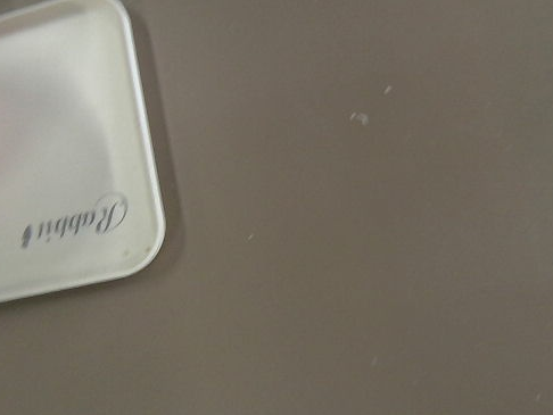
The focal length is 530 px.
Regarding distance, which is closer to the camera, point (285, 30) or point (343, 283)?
point (343, 283)

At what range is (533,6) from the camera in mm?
351

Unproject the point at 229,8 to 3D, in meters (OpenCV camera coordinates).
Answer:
(-0.036, -0.151, 0.400)

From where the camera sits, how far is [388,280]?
13.34 inches

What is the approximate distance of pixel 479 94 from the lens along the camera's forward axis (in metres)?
0.347

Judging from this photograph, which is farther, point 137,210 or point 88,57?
point 88,57

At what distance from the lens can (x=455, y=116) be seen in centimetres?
34.8

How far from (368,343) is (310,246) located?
0.073 metres

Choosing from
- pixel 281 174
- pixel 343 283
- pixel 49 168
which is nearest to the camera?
pixel 343 283

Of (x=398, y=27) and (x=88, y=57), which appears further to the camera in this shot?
(x=88, y=57)

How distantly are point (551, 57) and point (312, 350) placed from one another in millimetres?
249

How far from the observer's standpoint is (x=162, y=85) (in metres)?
0.400

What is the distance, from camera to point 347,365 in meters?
0.335

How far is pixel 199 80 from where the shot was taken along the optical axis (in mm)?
394

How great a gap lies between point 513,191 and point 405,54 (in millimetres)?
119

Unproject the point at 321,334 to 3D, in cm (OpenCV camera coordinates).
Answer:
(2.9, 8.2, 34.2)

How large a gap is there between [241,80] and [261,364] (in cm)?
20.0

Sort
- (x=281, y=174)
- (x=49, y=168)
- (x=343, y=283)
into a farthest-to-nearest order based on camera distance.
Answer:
(x=49, y=168) > (x=281, y=174) > (x=343, y=283)

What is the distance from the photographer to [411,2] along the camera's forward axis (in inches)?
14.55

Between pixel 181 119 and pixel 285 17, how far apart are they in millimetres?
107

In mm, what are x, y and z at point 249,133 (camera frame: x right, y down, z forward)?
(-19, -53, 378)

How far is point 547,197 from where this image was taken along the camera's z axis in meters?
0.326

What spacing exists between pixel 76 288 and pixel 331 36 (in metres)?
0.256
